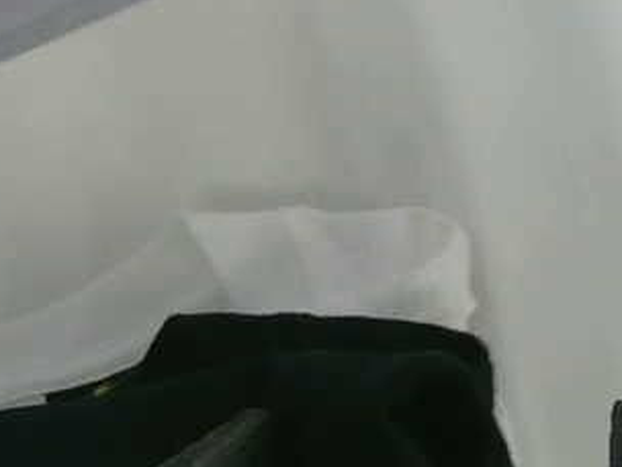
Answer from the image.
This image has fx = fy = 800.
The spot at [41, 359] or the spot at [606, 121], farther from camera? spot at [41, 359]
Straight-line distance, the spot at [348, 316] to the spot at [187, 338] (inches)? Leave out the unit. 1.6
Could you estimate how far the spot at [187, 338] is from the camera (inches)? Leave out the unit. 7.8
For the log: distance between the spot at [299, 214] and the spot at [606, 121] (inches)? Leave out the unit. 3.4
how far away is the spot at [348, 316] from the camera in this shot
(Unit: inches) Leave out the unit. 7.9
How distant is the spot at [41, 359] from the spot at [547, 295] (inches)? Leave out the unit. 6.9
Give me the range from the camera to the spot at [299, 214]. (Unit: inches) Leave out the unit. 9.0
